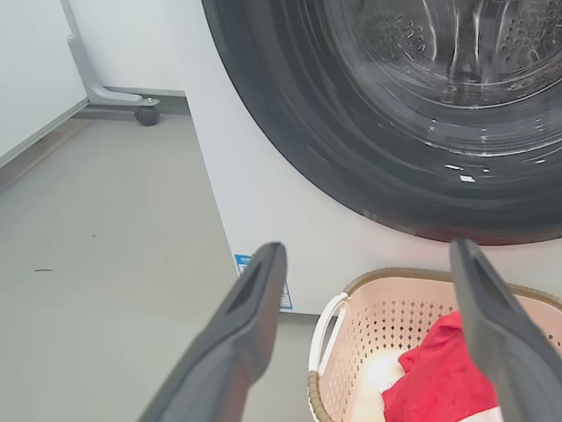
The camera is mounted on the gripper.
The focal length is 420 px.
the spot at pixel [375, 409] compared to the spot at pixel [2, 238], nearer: spot at pixel [375, 409]
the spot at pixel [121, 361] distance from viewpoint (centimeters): 62
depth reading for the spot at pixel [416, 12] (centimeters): 37
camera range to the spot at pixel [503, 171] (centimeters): 36
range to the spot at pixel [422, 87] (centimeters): 41
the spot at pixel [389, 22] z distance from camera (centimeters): 38
